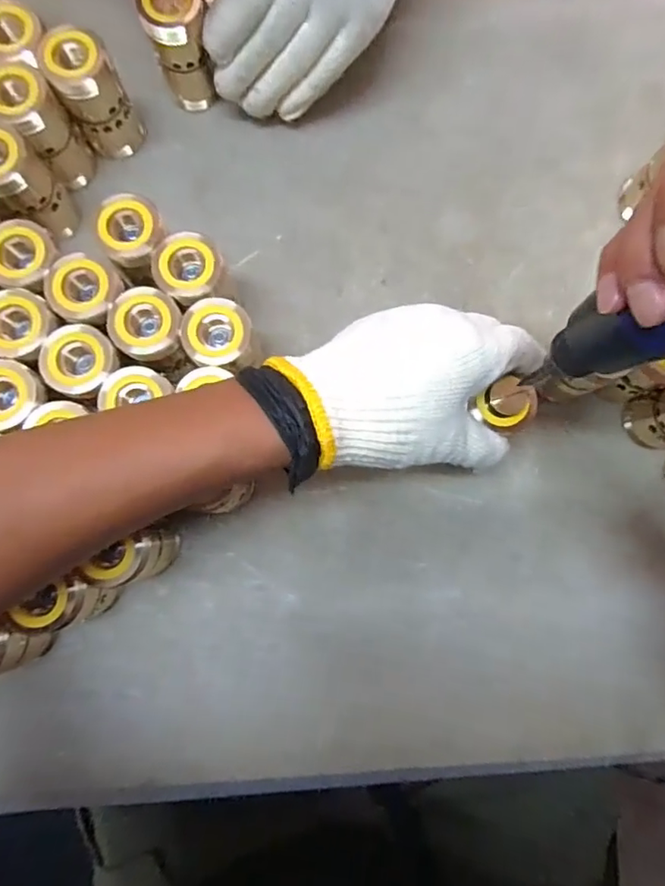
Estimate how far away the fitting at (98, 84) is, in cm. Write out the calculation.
Opposite edges: (55, 27), (126, 157)
Real span ≈ 9.8 cm
Apparent span = sqrt((126 - 55)^2 + (157 - 27)^2) = 148 px
Focal length ≈ 550 px
Distance from the camera = focal length * real span / apparent span = 550 * 9.8 / 148 = 36.4 cm
